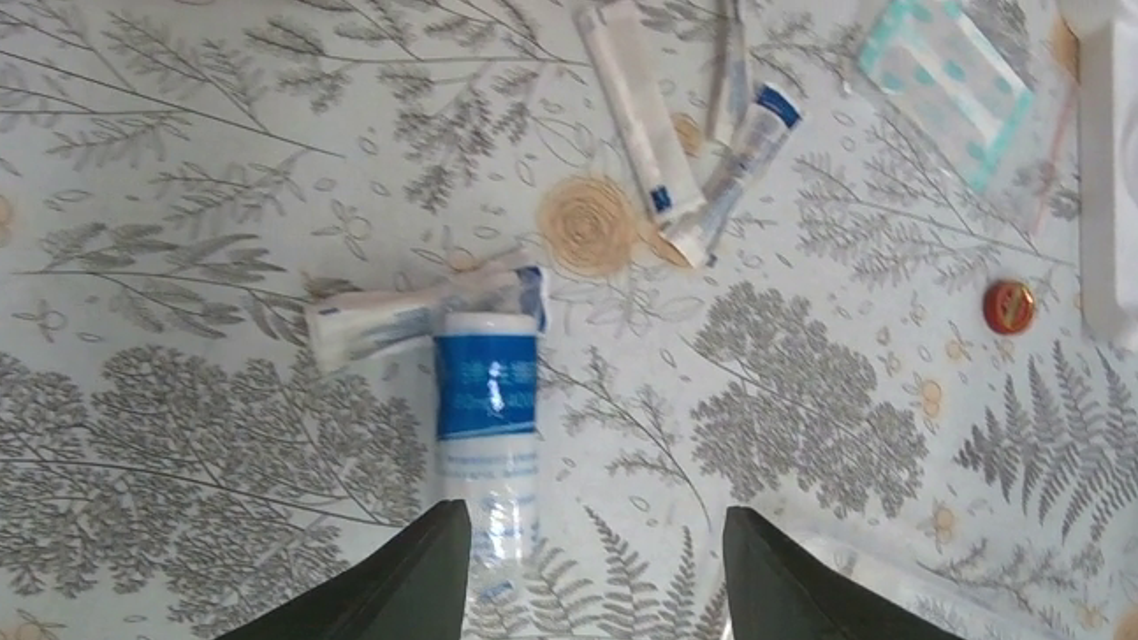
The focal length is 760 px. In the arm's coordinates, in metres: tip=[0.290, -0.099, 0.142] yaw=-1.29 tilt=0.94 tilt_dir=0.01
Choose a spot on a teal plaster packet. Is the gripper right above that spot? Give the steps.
Teal plaster packet: at (945, 67)
Where the gripper would land: (490, 487)
Offset right in the image: about 0.220 m
Offset up in the image: about 0.192 m
Image right, in the arm's axes = (cos(yaw), sin(yaw)) = (cos(-1.29), sin(-1.29)) = (0.277, -0.961)
Image up, in the arm's axes = (-sin(yaw), cos(yaw)) = (0.961, 0.277)
Move = offset right * image right + offset up * image up = 0.220 * (0.277, -0.961) + 0.192 * (0.961, 0.277) = (0.245, -0.158) m
Goal = tip + move = (0.290, -0.099) + (0.245, -0.158) = (0.535, -0.257) m
Length of the move = sqrt(0.245^2 + (-0.158)^2) = 0.292 m
Lined up (within 0.02 m)? 0.292 >= 0.02, so no
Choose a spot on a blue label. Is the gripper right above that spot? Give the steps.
Blue label: at (488, 408)
Where the gripper would land: (490, 487)
Offset right in the image: about -0.001 m
Offset up in the image: about 0.025 m
Image right, in the arm's axes = (cos(yaw), sin(yaw)) = (cos(-1.29), sin(-1.29)) = (0.277, -0.961)
Image up, in the arm's axes = (-sin(yaw), cos(yaw)) = (0.961, 0.277)
Move = offset right * image right + offset up * image up = -0.001 * (0.277, -0.961) + 0.025 * (0.961, 0.277) = (0.024, 0.008) m
Goal = tip + move = (0.290, -0.099) + (0.024, 0.008) = (0.314, -0.091) m
Length of the move = sqrt(0.024^2 + 0.008^2) = 0.025 m
Lined up (within 0.02 m)? 0.025 >= 0.02, so no
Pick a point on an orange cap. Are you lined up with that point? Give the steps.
Orange cap: at (1010, 306)
Where the gripper would land: (490, 487)
Offset right in the image: about 0.254 m
Offset up in the image: about 0.080 m
Image right, in the arm's axes = (cos(yaw), sin(yaw)) = (cos(-1.29), sin(-1.29)) = (0.277, -0.961)
Image up, in the arm's axes = (-sin(yaw), cos(yaw)) = (0.961, 0.277)
Move = offset right * image right + offset up * image up = 0.254 * (0.277, -0.961) + 0.080 * (0.961, 0.277) = (0.147, -0.222) m
Goal = tip + move = (0.290, -0.099) + (0.147, -0.222) = (0.437, -0.321) m
Length of the move = sqrt(0.147^2 + (-0.222)^2) = 0.266 m
Lined up (within 0.02 m)? 0.266 >= 0.02, so no
